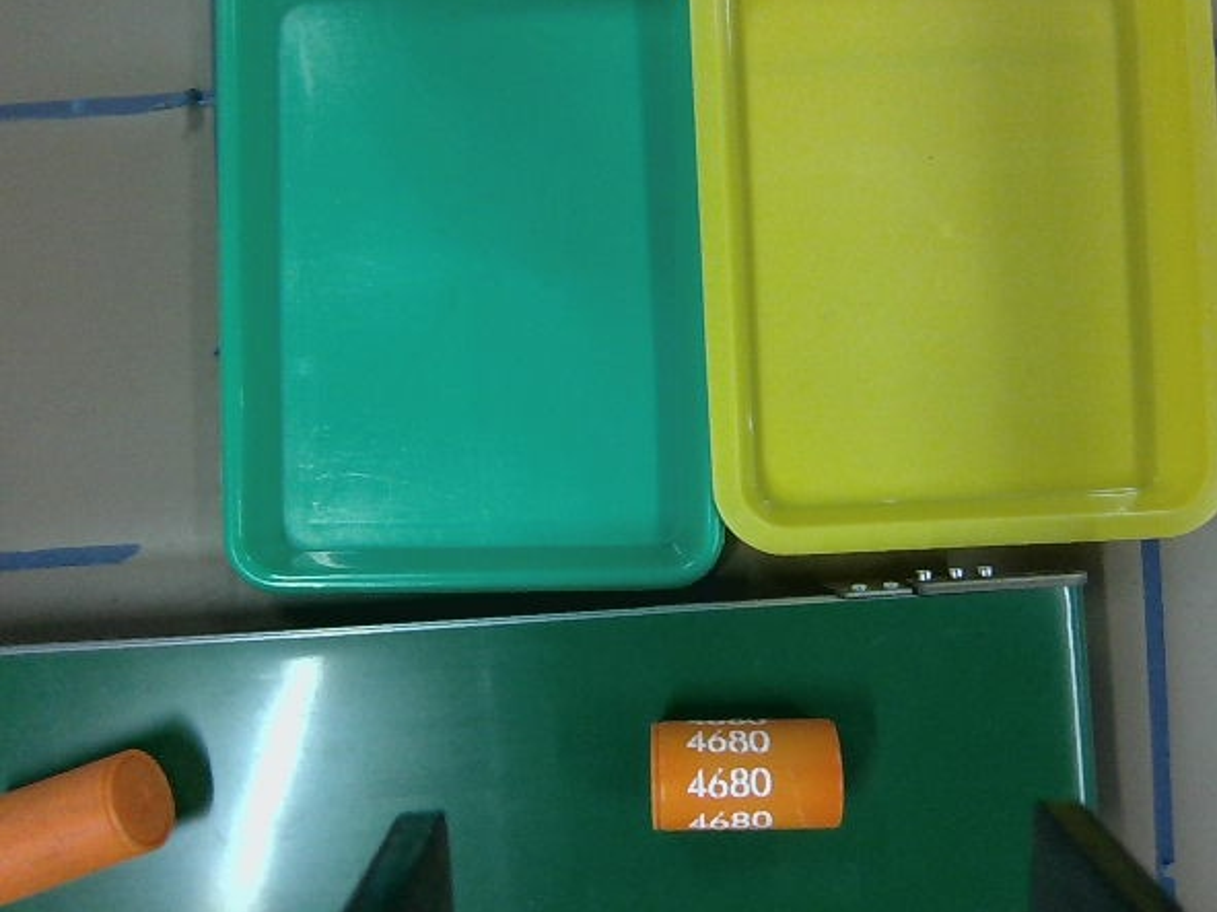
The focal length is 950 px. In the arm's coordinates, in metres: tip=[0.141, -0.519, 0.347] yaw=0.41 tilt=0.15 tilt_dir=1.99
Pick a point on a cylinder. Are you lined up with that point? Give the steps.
Cylinder: pixel (721, 773)
Spot straight below the gripper: (693, 646)
Error right in the image ~ 0.010 m
Error up in the image ~ -0.054 m
Image right, in the arm's axes = (cos(yaw), sin(yaw)) = (cos(0.41), sin(0.41)) = (0.917, 0.399)
Image up, in the arm's axes = (-sin(yaw), cos(yaw)) = (-0.399, 0.917)
Move = error right * image right + error up * image up = 0.010 * (0.917, 0.399) + (-0.054) * (-0.399, 0.917) = (0.031, -0.046) m
New position = tip + move = (0.141, -0.519) + (0.031, -0.046) = (0.172, -0.565) m
Length of the move = sqrt(0.031**2 + (-0.046)**2) = 0.055 m
Lined up (within 0.02 m)? 0.055 >= 0.02, so no
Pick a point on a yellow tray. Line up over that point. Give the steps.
Yellow tray: pixel (962, 184)
Spot straight below the gripper: (693, 646)
Error right in the image ~ 0.150 m
Error up in the image ~ 0.237 m
Image right, in the arm's axes = (cos(yaw), sin(yaw)) = (cos(0.41), sin(0.41)) = (0.917, 0.399)
Image up, in the arm's axes = (-sin(yaw), cos(yaw)) = (-0.399, 0.917)
Move = error right * image right + error up * image up = 0.150 * (0.917, 0.399) + 0.237 * (-0.399, 0.917) = (0.043, 0.277) m
New position = tip + move = (0.141, -0.519) + (0.043, 0.277) = (0.184, -0.242) m
Length of the move = sqrt(0.043**2 + 0.277**2) = 0.280 m
Lined up already (within 0.02 m)? 0.280 >= 0.02, so no
